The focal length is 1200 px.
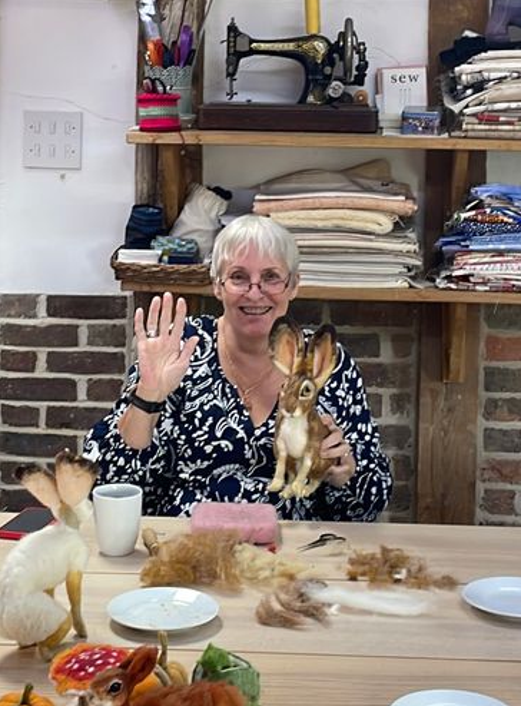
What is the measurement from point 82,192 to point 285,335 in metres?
1.40

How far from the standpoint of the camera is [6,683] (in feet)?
4.64

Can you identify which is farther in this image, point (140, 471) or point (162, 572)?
point (140, 471)

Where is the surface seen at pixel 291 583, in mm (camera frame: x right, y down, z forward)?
(46, 343, 1770)

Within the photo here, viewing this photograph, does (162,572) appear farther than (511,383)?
No

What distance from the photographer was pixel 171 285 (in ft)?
9.61

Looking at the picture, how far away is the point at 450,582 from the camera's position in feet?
5.85

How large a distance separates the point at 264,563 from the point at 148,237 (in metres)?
1.39

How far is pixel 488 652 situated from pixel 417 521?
1672 mm

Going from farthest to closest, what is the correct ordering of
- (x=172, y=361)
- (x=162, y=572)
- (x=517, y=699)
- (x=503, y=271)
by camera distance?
(x=503, y=271) > (x=172, y=361) > (x=162, y=572) > (x=517, y=699)

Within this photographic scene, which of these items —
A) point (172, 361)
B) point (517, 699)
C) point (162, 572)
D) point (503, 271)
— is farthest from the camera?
point (503, 271)

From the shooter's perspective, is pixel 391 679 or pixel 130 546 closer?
pixel 391 679

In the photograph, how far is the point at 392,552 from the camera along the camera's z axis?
6.20ft

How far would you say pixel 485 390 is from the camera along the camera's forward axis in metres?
3.21

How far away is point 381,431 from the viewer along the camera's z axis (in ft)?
10.6

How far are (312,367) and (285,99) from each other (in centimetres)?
134

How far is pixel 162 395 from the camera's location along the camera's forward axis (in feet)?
7.47

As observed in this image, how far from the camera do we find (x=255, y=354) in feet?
8.12

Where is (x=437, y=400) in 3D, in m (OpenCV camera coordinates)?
(0.47, 0.13, 3.18)

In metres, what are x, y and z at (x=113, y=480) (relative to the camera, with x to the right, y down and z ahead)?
(-0.29, 0.25, 2.37)

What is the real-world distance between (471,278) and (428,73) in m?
0.59

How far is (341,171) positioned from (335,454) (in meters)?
1.19

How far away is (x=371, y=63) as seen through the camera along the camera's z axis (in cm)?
313
